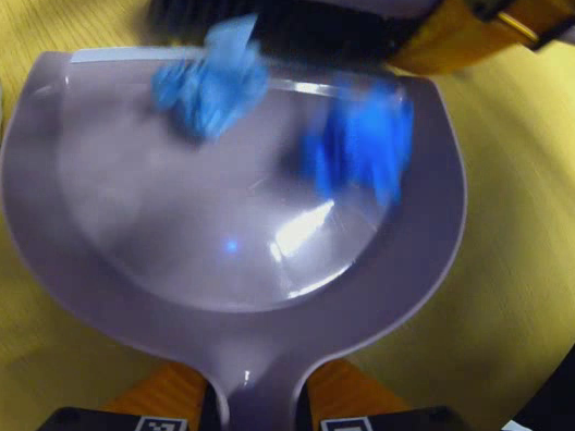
- point-to-point distance the yellow tabletop located at (516,259)–the point at (406,283) (centimetres): 13.0
- distance camera to the yellow tabletop located at (516,259) (centimetres): 20.6
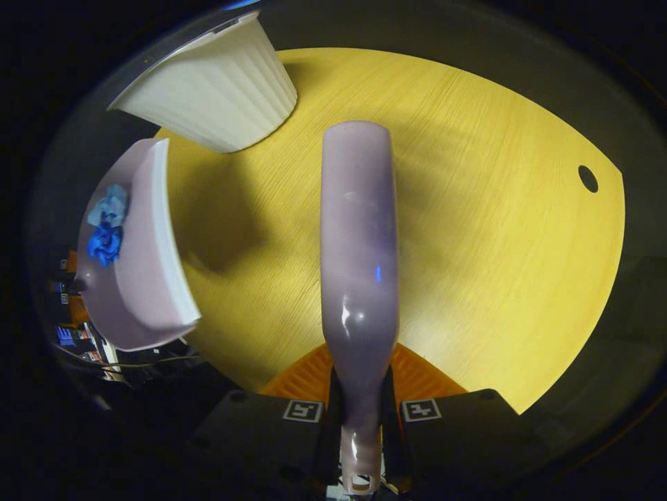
- point-to-point distance the point at (299,147)–the broom located at (358,243) (centimetres): 11.9
- distance camera to the broom located at (358,243) (centimetres): 8.4
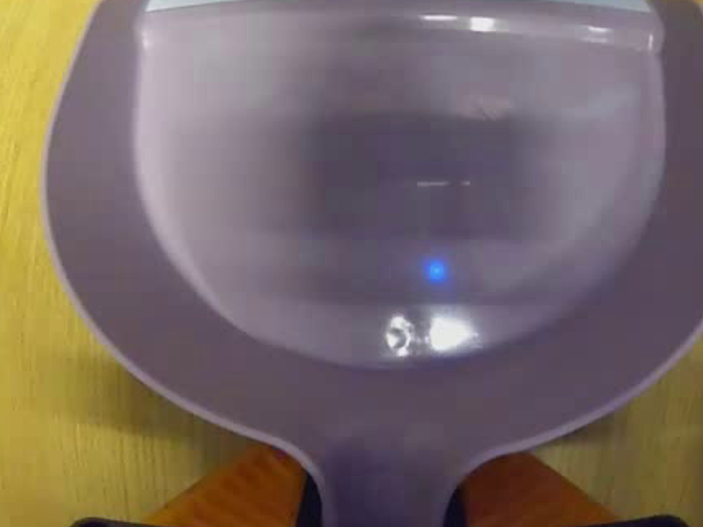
- point-to-point distance the mauve dustpan located at (395,178)–the point at (447,522) (centimetres): 10.7
- distance camera to the mauve dustpan located at (395,178) (centimetres): 15.3
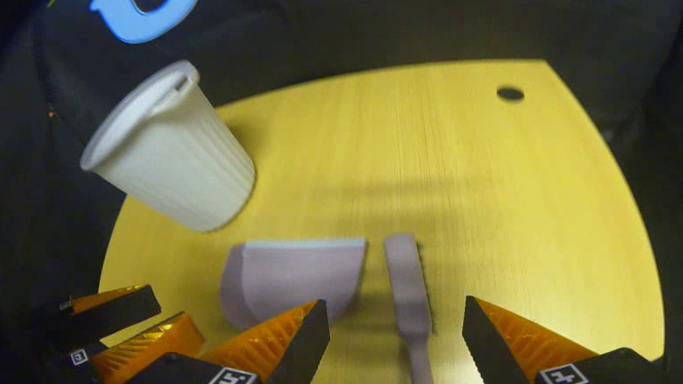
- point-to-point distance the desktop located at (510,213)–the point at (361,26) (centimetres): 35.8
- distance camera to the desktop located at (510,213) (centimetres): 25.4
